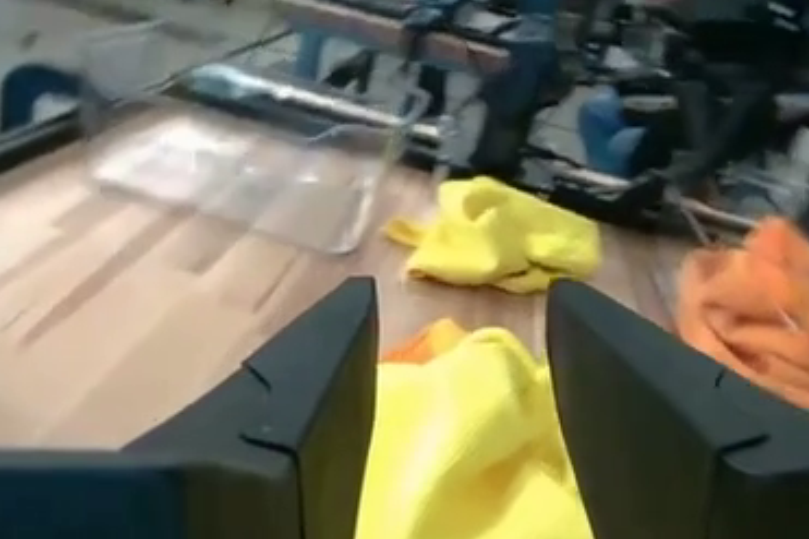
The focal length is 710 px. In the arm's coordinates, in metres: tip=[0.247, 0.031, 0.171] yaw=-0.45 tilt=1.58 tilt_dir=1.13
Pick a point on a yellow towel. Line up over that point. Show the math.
Yellow towel: at (504, 241)
Going straight down, the gripper lands: below the picture
Gap right in the picture ≈ 0.099 m
Gap up in the picture ≈ 0.405 m
Picture right, in the arm's axes = (cos(yaw), sin(yaw)) = (cos(-0.45), sin(-0.45)) = (0.900, -0.435)
Picture up, in the arm's axes = (-sin(yaw), cos(yaw)) = (0.435, 0.900)
Move = gap right × picture right + gap up × picture up = 0.099 × (0.900, -0.435) + 0.405 × (0.435, 0.900) = (0.265, 0.321) m
Goal = tip + move = (0.247, 0.031) + (0.265, 0.321) = (0.512, 0.352) m
Distance to move = √(0.265² + 0.321²) = 0.416 m
Lined up before moving (within 0.02 m)? 0.416 ≥ 0.02, so no
